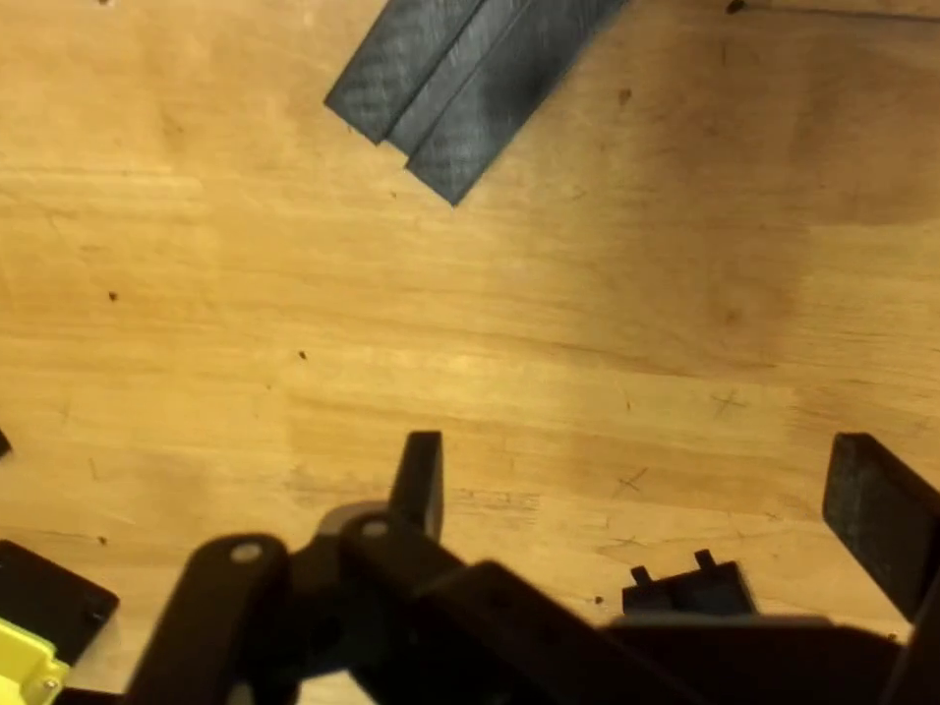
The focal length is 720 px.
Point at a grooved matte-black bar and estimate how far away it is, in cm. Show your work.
Position in the image: (531, 57)
Edges: (485, 59), (540, 104)
Apparent size = √((540 − 485)² + (104 − 59)²) = 71 px
Physical size ≈ 2.5 cm
Depth = focal length × physical size / apparent size = 720 × 2.5 / 71 = 25.4 cm
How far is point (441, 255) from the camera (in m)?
0.313
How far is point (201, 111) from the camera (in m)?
0.294
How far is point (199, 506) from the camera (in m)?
0.405
